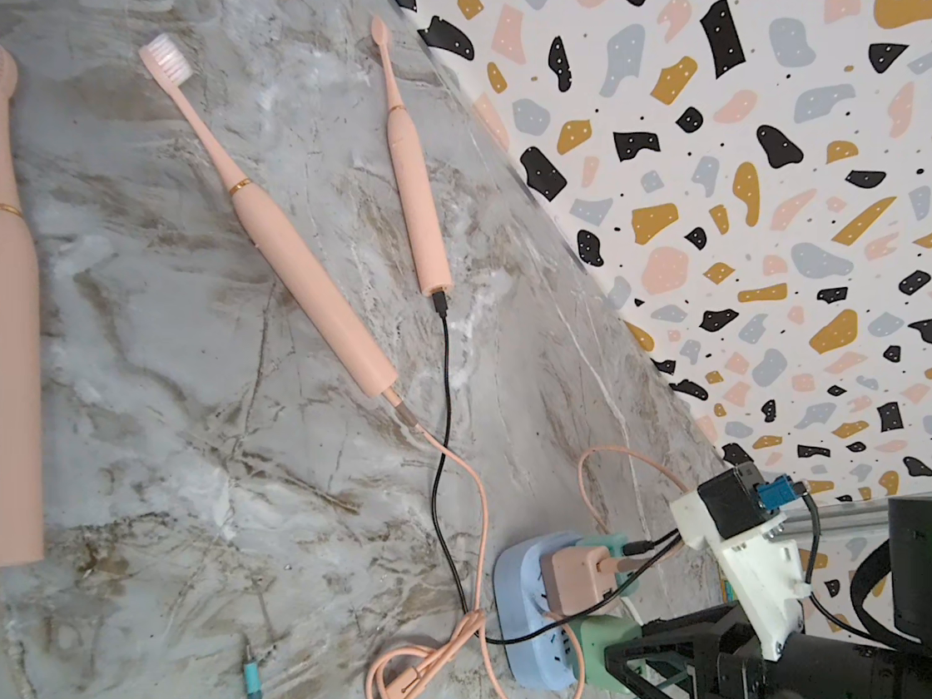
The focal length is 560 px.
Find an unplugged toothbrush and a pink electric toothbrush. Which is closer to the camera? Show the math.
Unplugged toothbrush: pixel (2, 389), depth ≈ 21.2 cm
Pink electric toothbrush: pixel (268, 226), depth ≈ 31.9 cm
Depths: 21.2 < 31.9
Closer: unplugged toothbrush
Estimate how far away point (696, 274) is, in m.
0.637
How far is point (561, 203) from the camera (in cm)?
61.5
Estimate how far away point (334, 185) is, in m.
0.385
